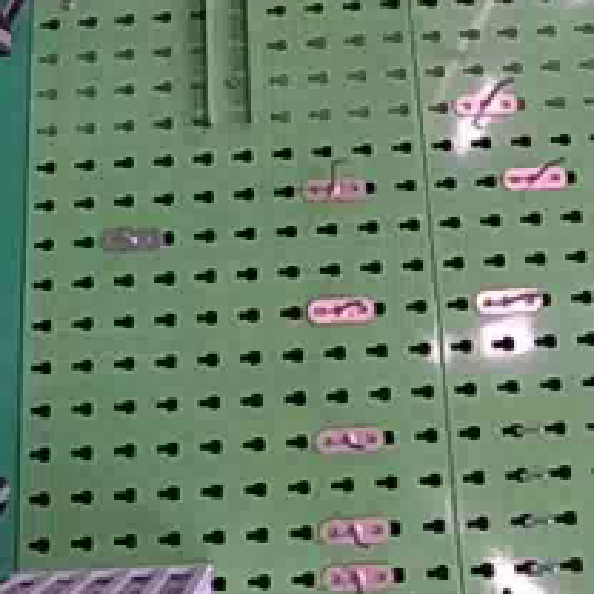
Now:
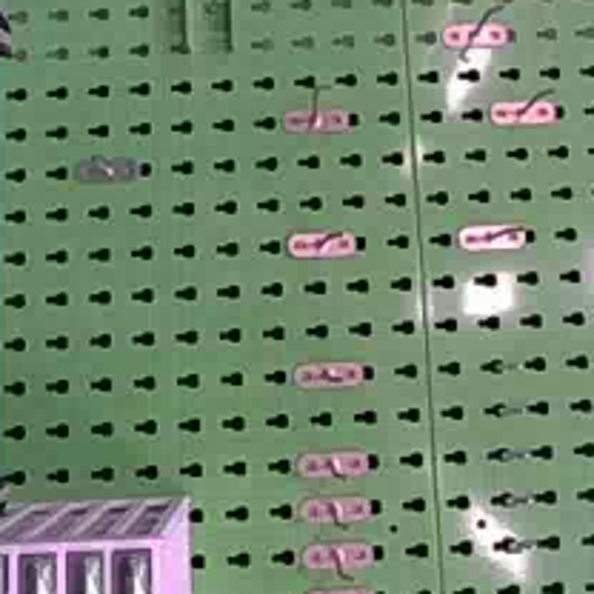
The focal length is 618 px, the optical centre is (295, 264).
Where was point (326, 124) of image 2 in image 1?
[344, 192]
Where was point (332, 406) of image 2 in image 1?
[354, 472]
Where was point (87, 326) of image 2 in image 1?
[111, 392]
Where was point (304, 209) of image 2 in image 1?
[323, 275]
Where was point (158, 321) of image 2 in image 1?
[181, 386]
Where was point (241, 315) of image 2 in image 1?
[262, 380]
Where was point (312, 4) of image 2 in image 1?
[329, 77]
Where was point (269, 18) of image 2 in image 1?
[288, 91]
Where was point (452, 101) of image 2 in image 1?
[466, 168]
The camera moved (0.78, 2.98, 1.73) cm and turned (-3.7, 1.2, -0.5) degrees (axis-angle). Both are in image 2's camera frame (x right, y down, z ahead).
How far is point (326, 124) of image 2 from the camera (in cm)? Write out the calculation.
Same point in image 1: (344, 192)
Lens distortion: small
Without the rotation = (344, 192) rotated by (3.7, -1.2, 0.5) degrees = (332, 152)
Parallax in y = 152 - 124 = 28 px
Pixels from centre = 152 - 264 = -112 px
Depth = (focal length × move down - pixels from centre × move ahead) / parallax = (618 × 2.98 - (-112) × 1.73) / 28 = (1841.64 - (-193.76)) / 28 = 2035.4 / 28 = 72.7 cm
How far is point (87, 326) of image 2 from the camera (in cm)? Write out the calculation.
Same point in image 1: (111, 392)
Lens distortion: small
Without the rotation = (111, 392) rotated by (3.7, -1.2, 0.5) degrees = (98, 350)
Parallax in y = 350 - 326 = 24 px
Pixels from centre = 350 - 264 = 86 px
Depth = (focal length × move down - pixels from centre × move ahead) / parallax = (618 × 2.98 - 86 × 1.73) / 24 = (1841.64 - 148.78) / 24 = 1692.86 / 24 = 70.5 cm
